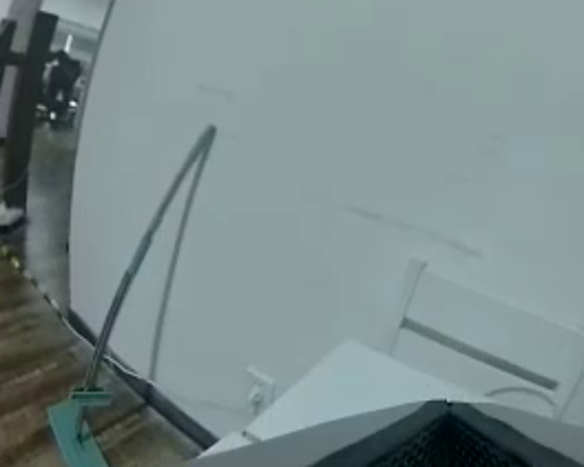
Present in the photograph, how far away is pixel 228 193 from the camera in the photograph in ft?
2.609

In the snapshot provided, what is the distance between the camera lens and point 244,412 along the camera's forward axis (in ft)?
2.819

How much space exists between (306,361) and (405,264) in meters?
0.320

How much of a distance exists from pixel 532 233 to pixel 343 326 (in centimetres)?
40.2

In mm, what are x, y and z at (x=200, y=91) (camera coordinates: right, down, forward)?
(-235, -334, 831)

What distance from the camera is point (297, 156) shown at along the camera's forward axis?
68.4cm

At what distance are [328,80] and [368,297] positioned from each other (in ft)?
1.401

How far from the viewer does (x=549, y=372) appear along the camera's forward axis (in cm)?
40.9

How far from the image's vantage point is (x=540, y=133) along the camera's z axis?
0.421 meters

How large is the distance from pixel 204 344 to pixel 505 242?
76.9 cm

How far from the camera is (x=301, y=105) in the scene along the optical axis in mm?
671

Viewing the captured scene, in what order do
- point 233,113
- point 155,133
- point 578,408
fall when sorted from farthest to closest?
point 155,133 > point 233,113 > point 578,408

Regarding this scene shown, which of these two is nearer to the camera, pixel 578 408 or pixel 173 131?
pixel 578 408

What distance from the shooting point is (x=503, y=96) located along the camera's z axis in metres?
0.452

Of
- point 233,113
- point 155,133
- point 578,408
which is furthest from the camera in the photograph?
point 155,133

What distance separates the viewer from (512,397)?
1.465ft

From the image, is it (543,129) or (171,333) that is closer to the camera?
(543,129)

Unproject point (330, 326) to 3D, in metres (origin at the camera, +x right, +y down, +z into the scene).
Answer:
(0.071, 0.188, 0.675)

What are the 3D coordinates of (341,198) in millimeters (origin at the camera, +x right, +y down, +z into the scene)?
(91, -67, 636)

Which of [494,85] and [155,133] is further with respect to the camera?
[155,133]

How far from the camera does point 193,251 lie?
2.884 feet

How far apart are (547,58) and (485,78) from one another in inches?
4.48

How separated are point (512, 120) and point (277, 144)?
459mm
